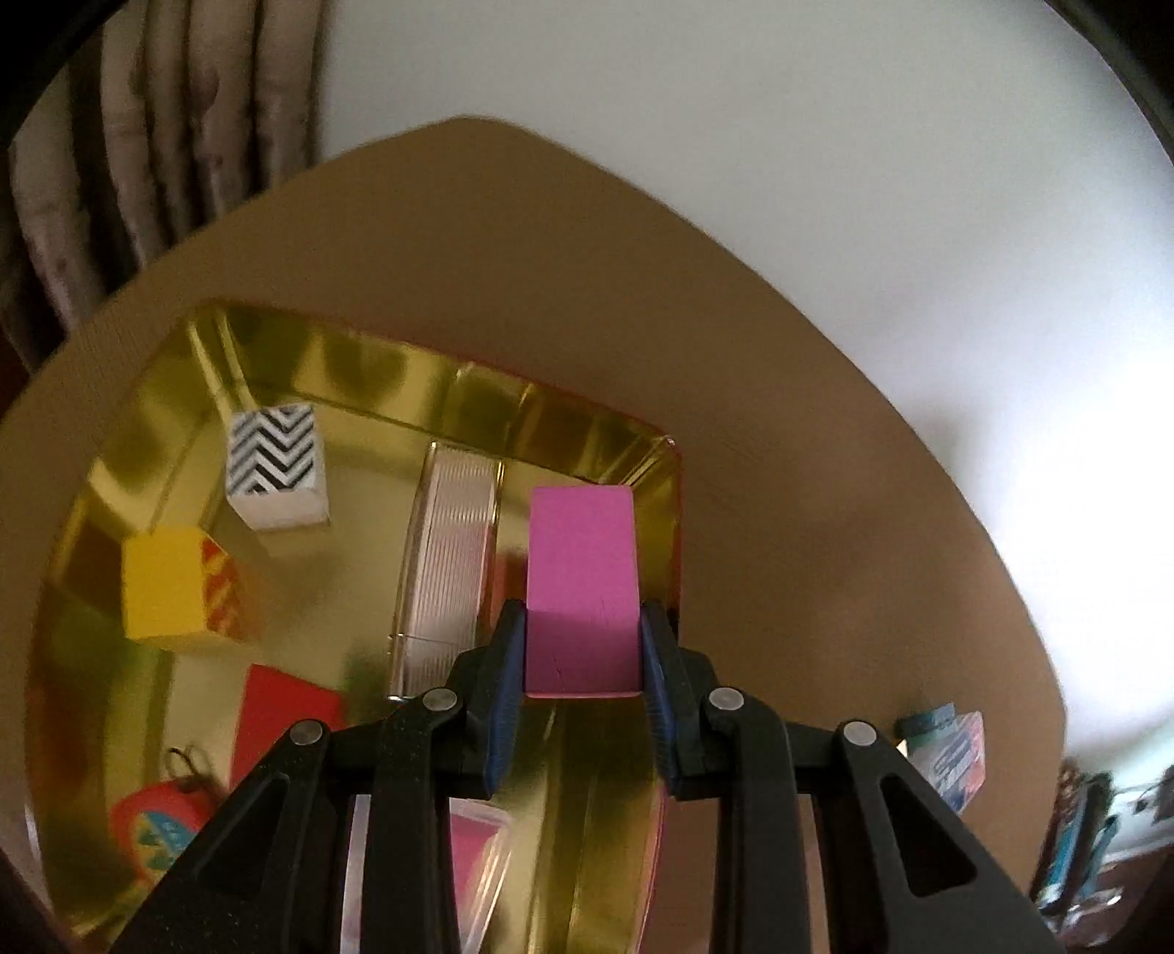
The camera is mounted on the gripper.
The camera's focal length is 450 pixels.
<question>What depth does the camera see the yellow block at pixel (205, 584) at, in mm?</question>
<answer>98 mm</answer>
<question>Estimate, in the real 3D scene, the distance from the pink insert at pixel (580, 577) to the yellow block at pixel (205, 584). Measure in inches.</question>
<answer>4.5 in</answer>
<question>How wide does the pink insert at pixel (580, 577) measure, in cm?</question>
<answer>2.9 cm</answer>
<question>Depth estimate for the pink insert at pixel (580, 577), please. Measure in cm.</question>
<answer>12.0 cm</answer>
